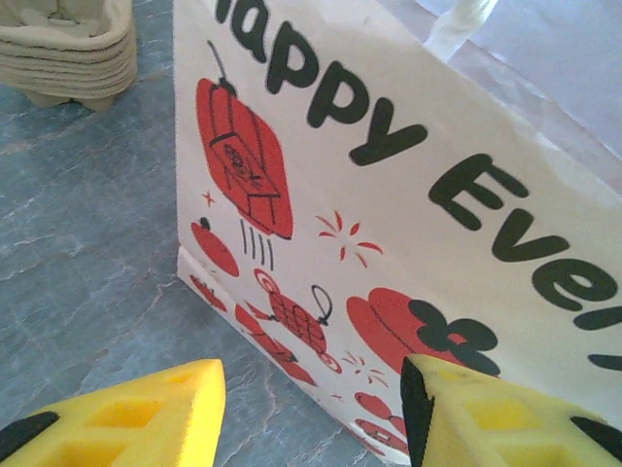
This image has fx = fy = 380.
The printed paper bag at x=389, y=196 is located 50 millimetres from the end effector's fingertips.
